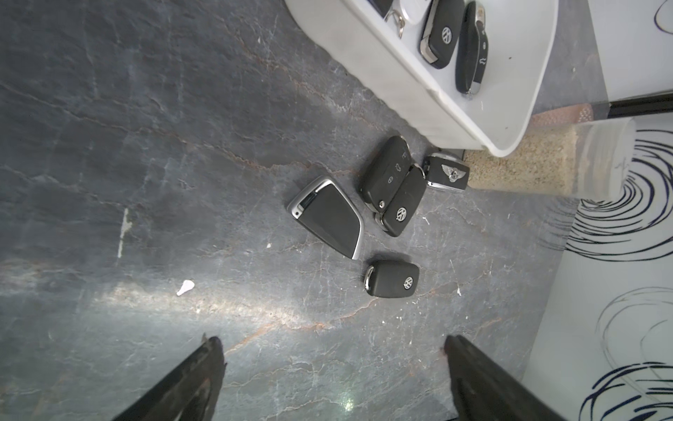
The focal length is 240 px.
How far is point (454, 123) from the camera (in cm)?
17.5
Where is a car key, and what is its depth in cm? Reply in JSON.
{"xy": [323, 209], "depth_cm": 17.7}
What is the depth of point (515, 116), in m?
0.223
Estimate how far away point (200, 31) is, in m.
0.132
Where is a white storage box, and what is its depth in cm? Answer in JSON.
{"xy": [487, 121], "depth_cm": 23.9}
